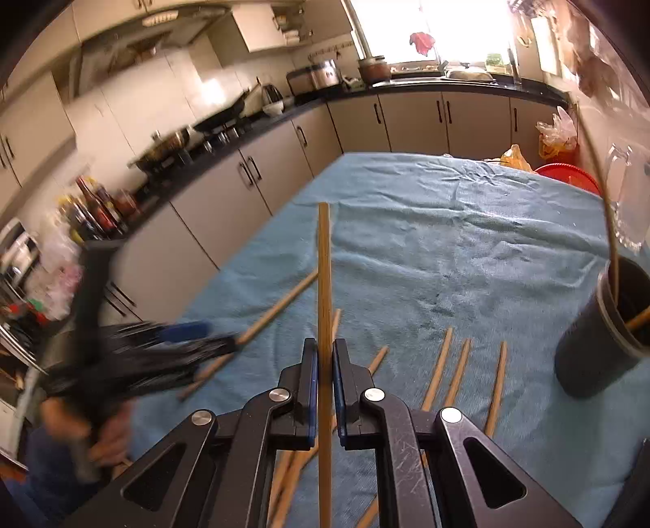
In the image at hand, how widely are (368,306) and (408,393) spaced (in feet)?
0.317

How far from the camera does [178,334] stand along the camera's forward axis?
0.219m

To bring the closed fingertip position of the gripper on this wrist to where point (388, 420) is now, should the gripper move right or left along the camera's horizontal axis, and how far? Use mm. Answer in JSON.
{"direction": "right", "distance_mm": 20}

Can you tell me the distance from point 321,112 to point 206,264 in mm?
1116

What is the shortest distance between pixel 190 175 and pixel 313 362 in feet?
3.172

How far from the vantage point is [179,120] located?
1.078 meters

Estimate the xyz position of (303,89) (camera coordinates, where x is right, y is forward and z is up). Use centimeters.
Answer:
(-10.6, 123.4, 121.4)

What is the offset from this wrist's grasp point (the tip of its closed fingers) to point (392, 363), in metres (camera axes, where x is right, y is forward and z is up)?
(0.059, 0.068, -0.033)

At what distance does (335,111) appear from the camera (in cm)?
130.3

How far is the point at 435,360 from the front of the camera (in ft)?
0.609

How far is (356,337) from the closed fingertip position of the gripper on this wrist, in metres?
0.102

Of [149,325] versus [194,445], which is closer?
[194,445]

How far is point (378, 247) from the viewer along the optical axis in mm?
294

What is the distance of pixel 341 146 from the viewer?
1494mm

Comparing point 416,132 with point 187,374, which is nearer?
point 187,374

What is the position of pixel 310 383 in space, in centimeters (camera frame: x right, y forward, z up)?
(-0.4, 8.7, -3.8)

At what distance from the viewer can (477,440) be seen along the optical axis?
5.1cm

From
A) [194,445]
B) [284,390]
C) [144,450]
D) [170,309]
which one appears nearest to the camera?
[194,445]

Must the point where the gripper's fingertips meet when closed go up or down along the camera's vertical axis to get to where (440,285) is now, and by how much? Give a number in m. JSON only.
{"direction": "up", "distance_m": 0.032}

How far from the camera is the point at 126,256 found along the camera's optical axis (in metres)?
0.678

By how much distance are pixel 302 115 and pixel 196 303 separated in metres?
1.270

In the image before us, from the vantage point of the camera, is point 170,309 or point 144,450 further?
point 170,309

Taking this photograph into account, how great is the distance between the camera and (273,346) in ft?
0.802

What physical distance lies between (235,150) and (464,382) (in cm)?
111.2

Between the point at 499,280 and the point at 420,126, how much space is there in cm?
128.7

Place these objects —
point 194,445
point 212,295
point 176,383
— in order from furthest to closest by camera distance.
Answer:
point 212,295
point 176,383
point 194,445

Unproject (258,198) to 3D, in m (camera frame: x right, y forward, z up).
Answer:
(-0.291, 1.111, 0.388)
